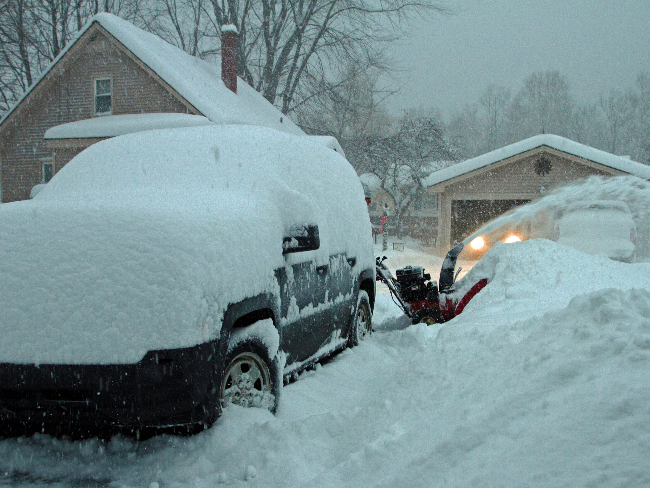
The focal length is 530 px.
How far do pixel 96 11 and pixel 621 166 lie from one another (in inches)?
1025

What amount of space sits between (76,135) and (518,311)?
1723cm

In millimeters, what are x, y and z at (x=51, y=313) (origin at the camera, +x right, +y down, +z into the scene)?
(-1267, 324, 2412)

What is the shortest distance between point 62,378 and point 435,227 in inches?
1050

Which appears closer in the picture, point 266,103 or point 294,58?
point 266,103

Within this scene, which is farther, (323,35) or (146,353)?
(323,35)

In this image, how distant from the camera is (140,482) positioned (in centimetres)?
258

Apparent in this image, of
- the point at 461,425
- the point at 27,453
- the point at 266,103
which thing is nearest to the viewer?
the point at 461,425

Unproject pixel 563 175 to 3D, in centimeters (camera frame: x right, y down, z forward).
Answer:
(823, -236, 1833)

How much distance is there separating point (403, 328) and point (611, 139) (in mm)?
69418

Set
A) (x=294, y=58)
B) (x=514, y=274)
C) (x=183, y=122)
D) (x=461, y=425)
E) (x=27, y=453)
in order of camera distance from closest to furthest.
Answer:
(x=461, y=425), (x=27, y=453), (x=514, y=274), (x=183, y=122), (x=294, y=58)

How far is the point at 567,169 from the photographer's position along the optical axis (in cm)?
1825

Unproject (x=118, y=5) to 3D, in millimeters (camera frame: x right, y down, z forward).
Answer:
(-11101, -12759, 27998)

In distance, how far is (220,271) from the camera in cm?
264

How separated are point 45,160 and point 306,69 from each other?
43.7 ft

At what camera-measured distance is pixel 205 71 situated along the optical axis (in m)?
20.7

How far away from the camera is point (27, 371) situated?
7.93 feet

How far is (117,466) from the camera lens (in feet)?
8.87

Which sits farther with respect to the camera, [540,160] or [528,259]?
[540,160]

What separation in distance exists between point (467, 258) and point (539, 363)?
15495 mm

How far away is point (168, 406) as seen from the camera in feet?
8.15

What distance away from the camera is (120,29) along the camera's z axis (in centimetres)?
1738

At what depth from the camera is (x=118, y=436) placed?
2891 mm
